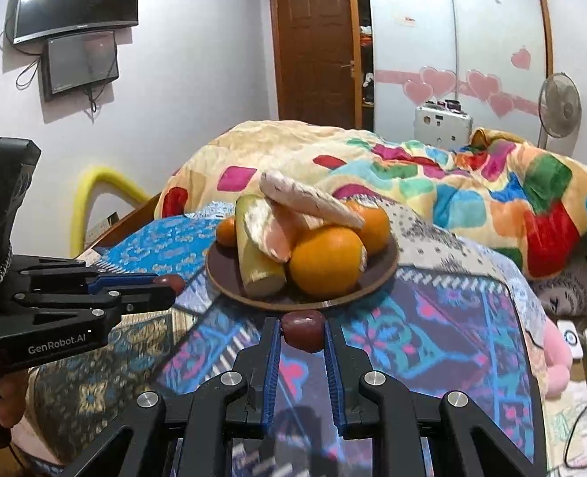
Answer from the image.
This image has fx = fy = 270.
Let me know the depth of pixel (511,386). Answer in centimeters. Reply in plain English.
Depth: 12.4 centimeters.
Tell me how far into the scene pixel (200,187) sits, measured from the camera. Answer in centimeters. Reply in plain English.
69.1 centimeters, roughly.
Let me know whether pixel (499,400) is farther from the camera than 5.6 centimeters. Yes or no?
Yes.
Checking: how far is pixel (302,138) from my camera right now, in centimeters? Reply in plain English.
The depth is 84.3 centimeters.
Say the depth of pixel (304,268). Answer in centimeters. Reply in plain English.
About 20.1 centimeters from the camera.
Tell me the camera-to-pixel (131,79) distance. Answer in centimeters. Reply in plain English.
Pixel (131,79) sits about 108.6 centimeters away.
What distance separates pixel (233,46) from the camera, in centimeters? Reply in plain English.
That's 183.6 centimeters.
